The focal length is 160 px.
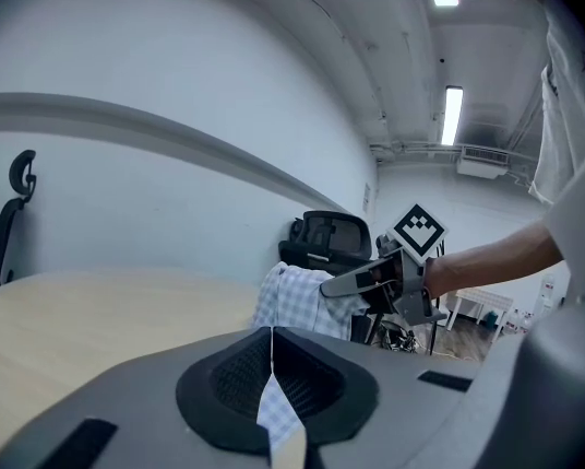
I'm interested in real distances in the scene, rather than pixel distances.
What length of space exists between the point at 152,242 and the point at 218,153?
2.406ft

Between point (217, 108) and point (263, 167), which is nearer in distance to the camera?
point (217, 108)

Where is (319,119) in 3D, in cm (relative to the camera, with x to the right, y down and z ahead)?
(32.8, -130.2, 170.0)

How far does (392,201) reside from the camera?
3.64m

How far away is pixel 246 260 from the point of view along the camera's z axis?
134.9 cm

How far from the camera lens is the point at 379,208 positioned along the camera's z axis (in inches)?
150.12

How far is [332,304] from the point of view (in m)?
0.24

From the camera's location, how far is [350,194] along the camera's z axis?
259.8 centimetres

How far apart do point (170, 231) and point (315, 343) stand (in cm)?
107.5

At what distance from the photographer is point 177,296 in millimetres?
397

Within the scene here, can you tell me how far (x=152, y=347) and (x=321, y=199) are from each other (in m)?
2.12

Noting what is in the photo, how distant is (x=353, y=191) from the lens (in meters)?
2.67

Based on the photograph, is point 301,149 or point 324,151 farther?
point 324,151

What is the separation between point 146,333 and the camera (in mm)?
218

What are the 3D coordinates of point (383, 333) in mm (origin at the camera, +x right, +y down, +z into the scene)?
(1035, 1070, 1556)

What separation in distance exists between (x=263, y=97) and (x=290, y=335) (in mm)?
1524

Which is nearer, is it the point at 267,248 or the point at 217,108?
the point at 217,108

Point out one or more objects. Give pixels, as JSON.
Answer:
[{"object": "pants", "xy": [297, 301]}]
